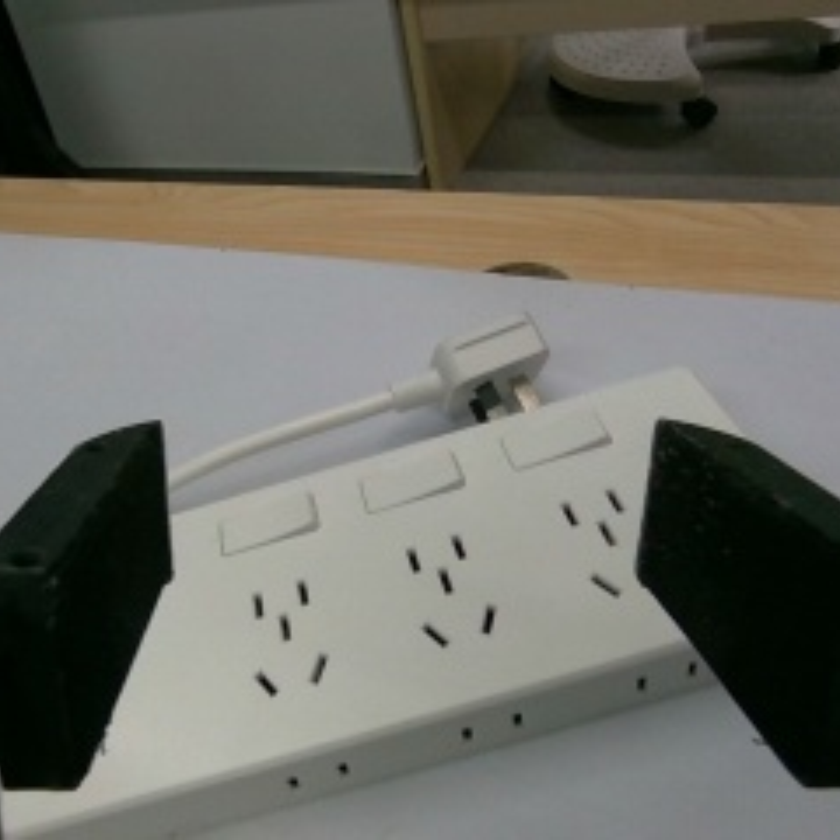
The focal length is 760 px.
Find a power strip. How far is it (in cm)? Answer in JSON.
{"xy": [407, 617], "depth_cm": 19.4}
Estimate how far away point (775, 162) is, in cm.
142.2
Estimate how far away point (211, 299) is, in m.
0.366
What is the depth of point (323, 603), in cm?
20.2
